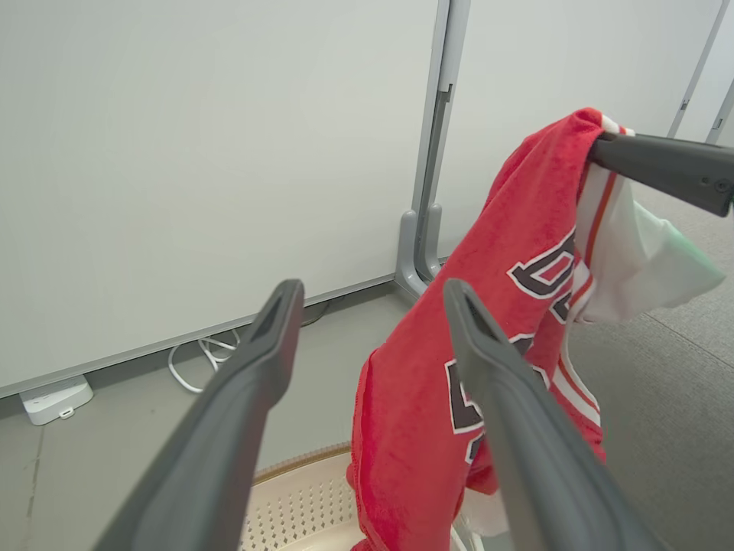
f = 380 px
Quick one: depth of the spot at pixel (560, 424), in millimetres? 60 mm
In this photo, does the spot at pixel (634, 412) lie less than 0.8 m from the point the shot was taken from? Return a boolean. True
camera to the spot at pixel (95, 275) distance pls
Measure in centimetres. 56.7 cm
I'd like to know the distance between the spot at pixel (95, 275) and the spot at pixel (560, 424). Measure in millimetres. 669 mm
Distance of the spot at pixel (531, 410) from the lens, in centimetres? 6.2 cm
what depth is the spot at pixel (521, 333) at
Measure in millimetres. 172 mm
